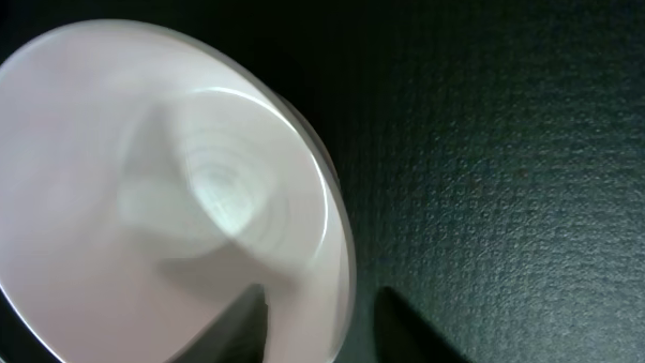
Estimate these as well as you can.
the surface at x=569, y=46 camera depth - 10 cm
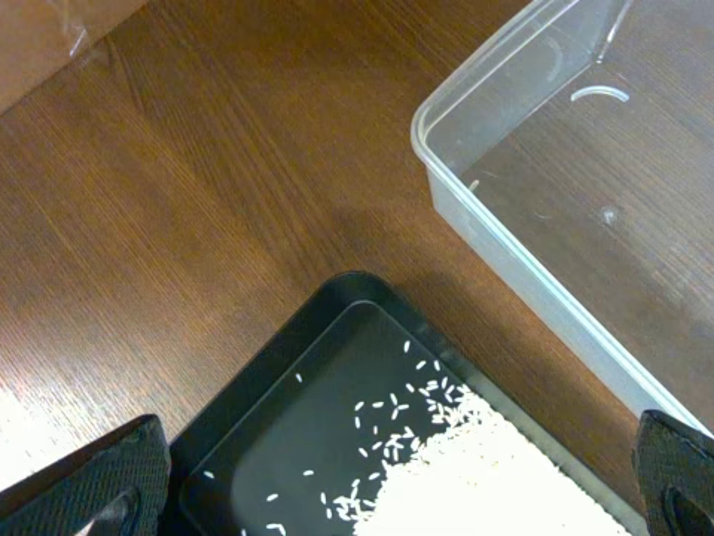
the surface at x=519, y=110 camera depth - 30 cm
